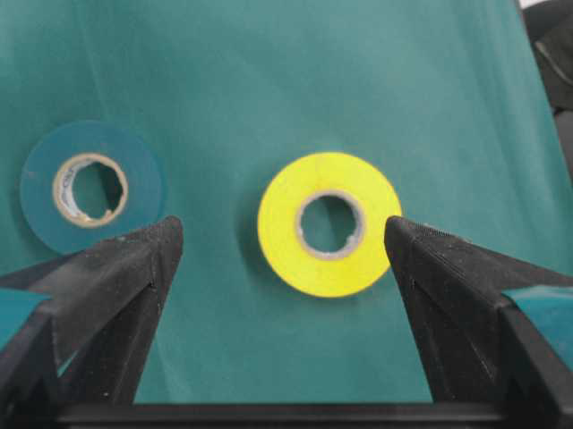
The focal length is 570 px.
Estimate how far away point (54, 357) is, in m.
0.091
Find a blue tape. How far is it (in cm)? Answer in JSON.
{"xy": [74, 138], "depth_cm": 29.7}
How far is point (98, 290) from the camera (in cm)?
10.7
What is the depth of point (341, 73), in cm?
31.6
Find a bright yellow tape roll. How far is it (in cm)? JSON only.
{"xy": [335, 274], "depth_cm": 29.8}
